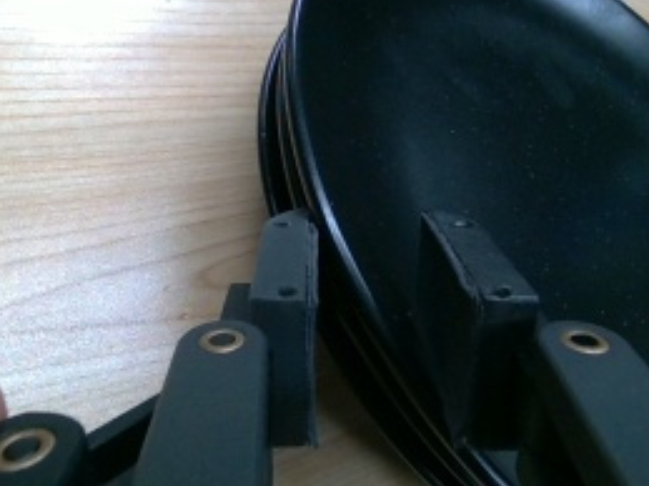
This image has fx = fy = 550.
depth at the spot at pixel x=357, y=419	140 mm.
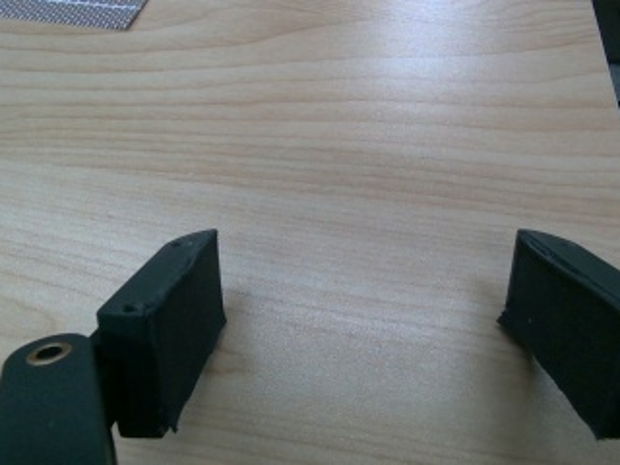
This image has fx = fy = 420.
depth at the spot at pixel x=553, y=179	121 mm.
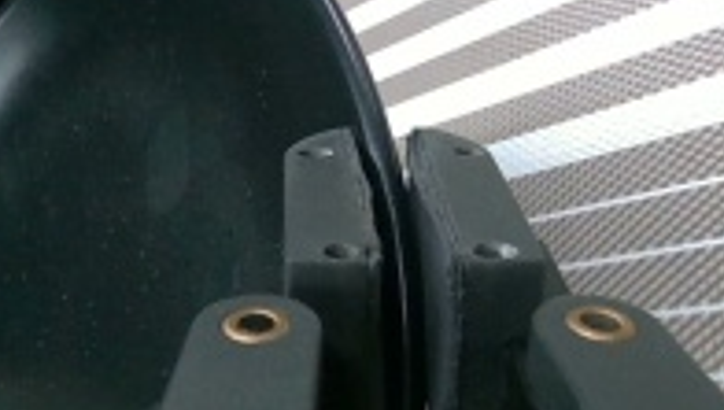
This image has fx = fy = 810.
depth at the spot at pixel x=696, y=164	168 mm.
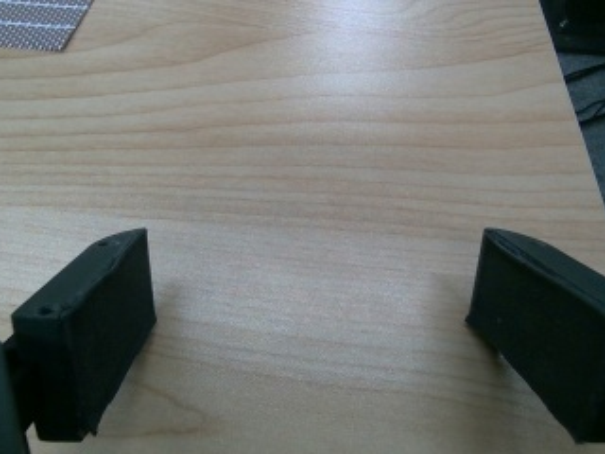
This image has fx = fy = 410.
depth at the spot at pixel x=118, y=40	147 mm.
